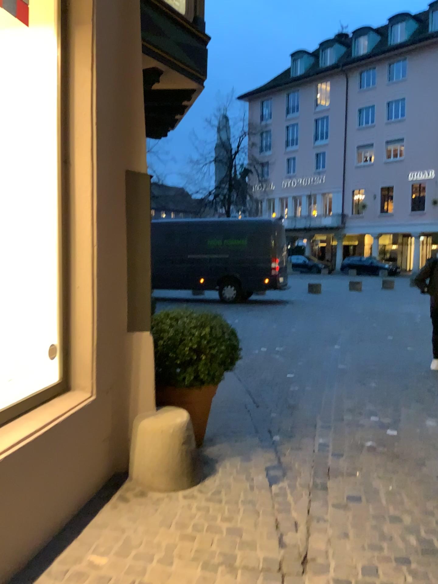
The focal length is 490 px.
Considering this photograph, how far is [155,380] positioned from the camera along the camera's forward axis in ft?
11.3

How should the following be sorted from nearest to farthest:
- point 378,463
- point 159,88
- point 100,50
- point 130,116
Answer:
point 100,50
point 130,116
point 378,463
point 159,88

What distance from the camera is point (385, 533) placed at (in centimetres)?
244

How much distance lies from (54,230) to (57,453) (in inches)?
44.7

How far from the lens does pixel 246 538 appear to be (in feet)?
7.87

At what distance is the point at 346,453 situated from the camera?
3480mm

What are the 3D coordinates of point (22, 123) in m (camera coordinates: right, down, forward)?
(-1.04, -0.87, 2.60)

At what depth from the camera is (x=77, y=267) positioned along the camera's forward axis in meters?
2.63

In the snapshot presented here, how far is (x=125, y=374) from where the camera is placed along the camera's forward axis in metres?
3.00

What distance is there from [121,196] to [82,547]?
1.85 meters

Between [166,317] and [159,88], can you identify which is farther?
[159,88]

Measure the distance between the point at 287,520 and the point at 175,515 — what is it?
59cm

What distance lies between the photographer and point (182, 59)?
14.4 ft

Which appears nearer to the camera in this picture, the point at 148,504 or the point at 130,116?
the point at 148,504

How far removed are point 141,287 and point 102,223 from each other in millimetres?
529

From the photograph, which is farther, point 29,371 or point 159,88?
point 159,88

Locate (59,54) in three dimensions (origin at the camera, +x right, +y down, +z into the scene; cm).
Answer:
(-83, -120, 253)

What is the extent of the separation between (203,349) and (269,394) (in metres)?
1.75

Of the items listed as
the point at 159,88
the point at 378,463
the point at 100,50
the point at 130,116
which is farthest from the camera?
the point at 159,88

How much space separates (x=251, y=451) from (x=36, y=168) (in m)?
2.38

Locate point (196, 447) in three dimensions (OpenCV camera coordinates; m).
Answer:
(-0.14, 1.03, 3.11)

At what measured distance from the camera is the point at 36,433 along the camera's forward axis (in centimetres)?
217

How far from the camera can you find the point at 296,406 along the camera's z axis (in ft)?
15.0
